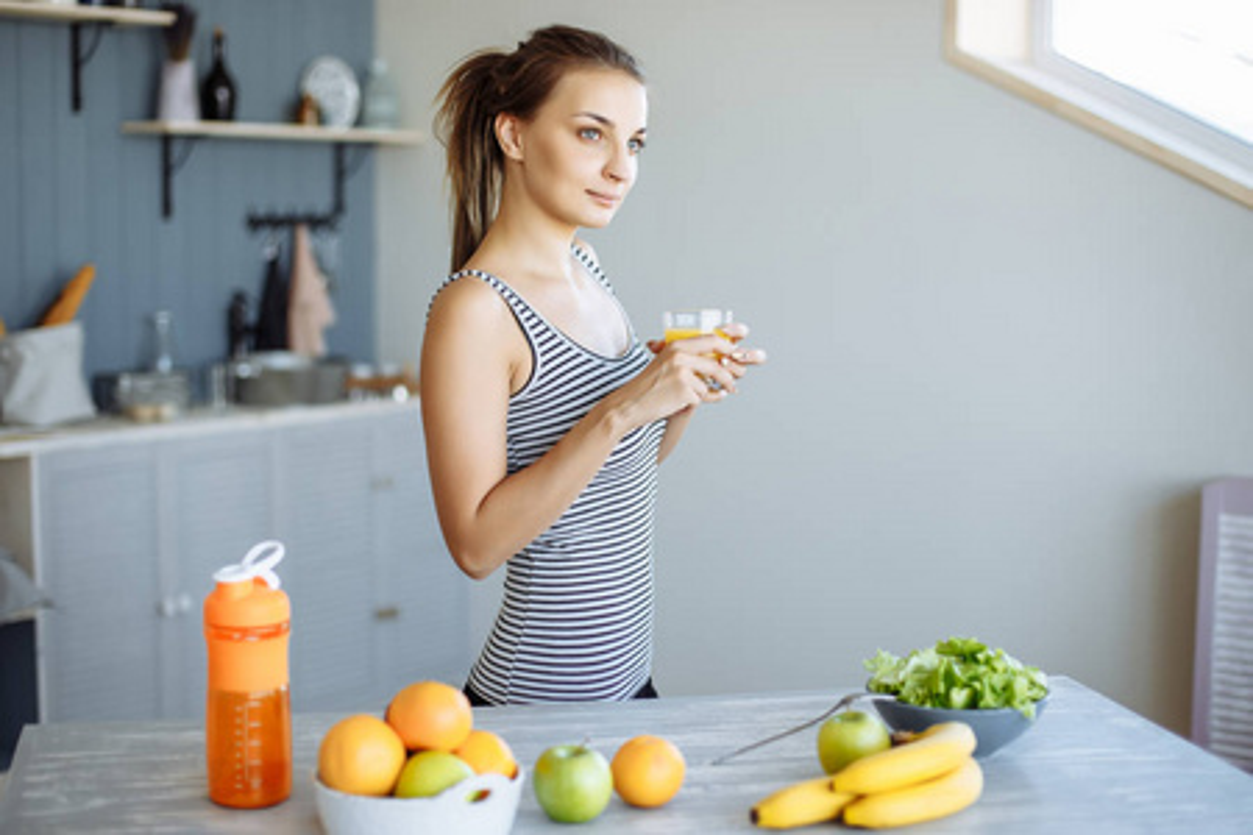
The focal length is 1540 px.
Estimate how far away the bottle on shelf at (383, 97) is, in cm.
489.5
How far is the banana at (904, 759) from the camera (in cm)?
159.4
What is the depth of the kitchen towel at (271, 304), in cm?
484.8
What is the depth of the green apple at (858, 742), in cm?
167.6
